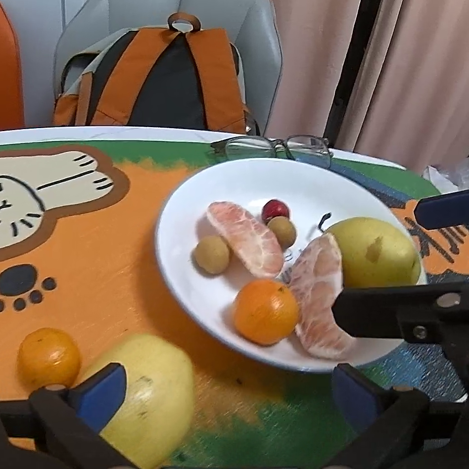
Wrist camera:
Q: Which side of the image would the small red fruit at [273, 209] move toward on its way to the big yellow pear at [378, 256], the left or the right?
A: right
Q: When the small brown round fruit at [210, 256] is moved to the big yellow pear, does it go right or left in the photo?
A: right
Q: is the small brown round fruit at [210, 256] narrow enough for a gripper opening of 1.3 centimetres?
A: no
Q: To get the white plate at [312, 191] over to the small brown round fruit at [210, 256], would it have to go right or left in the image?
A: left
